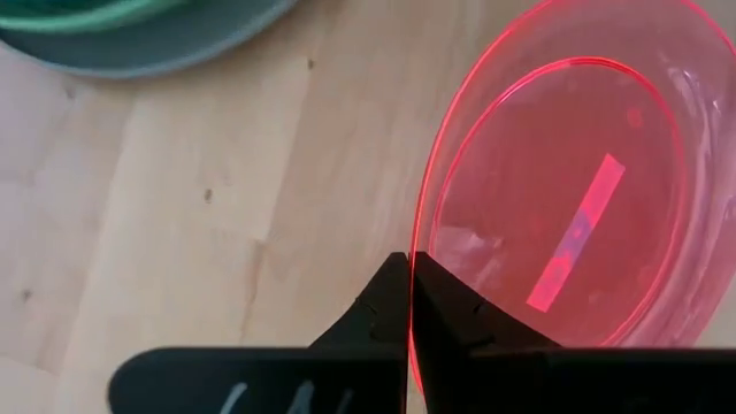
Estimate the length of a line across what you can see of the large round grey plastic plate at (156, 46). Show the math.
Actual span ≈ 12.2 cm
Edge pixels: (37, 59), (272, 21)
Apparent span = √((272 - 37)² + (59 - 21)²) = 238 px
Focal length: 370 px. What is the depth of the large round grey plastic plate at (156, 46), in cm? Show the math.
Distance from the camera = focal length · actual span / apparent span = 370 · 12.2 / 238 = 19.0 cm
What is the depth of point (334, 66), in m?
0.187
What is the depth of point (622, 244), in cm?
15.4
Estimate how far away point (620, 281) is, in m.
0.155
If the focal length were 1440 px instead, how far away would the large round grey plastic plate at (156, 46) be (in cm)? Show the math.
Distance from the camera = focal length · actual span / apparent span = 1440 · 12.2 / 238 = 73.8 cm
